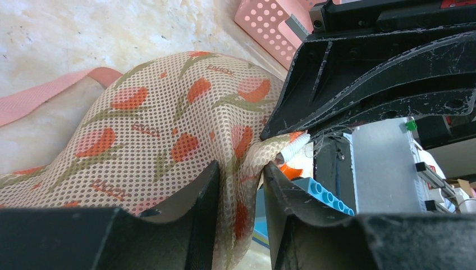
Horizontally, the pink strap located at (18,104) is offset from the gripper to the left.
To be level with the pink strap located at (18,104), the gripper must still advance 5.8 centimeters.
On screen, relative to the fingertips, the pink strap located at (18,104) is higher.
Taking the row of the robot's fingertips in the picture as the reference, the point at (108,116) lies above it.
